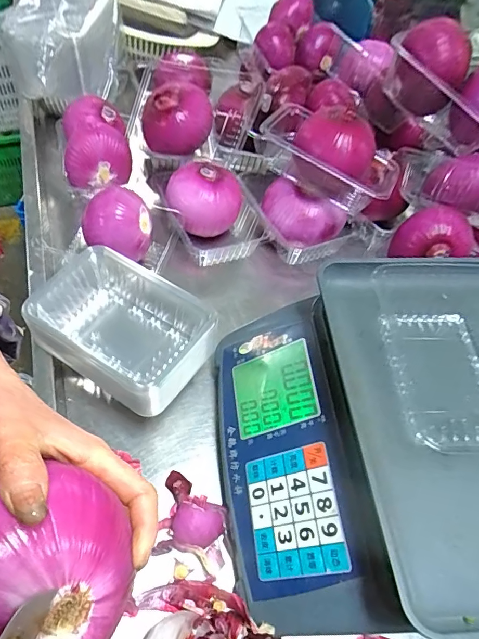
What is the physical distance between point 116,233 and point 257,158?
28.0cm

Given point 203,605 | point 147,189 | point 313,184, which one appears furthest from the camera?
point 147,189

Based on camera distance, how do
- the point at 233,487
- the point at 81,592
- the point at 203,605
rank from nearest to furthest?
1. the point at 81,592
2. the point at 203,605
3. the point at 233,487

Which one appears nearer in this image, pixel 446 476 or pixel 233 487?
pixel 446 476

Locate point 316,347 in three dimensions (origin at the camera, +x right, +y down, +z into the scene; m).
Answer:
(0.073, 0.037, 0.429)

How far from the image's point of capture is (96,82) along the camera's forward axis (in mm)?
766

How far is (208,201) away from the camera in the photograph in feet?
2.023

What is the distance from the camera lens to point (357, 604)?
11.43 inches

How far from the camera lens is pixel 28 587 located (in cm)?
13.8

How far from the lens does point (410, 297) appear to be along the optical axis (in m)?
0.455

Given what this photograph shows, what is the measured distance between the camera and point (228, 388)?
460 mm

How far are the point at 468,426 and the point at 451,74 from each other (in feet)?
1.512

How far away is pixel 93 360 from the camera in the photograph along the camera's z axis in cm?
39.3

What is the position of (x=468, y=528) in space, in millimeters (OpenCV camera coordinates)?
(173, 163, 311)

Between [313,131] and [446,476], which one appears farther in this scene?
[313,131]

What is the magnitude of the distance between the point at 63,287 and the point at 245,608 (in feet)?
1.270

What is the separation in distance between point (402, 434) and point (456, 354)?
0.348ft

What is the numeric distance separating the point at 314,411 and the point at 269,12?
67.1 centimetres

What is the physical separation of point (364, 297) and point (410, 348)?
0.219 feet

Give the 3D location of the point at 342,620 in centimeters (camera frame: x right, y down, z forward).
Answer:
(8.2, 23.8, 29.1)

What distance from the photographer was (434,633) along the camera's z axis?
9.57 inches

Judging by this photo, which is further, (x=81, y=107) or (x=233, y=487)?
(x=81, y=107)

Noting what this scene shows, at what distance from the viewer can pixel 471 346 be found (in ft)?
1.407
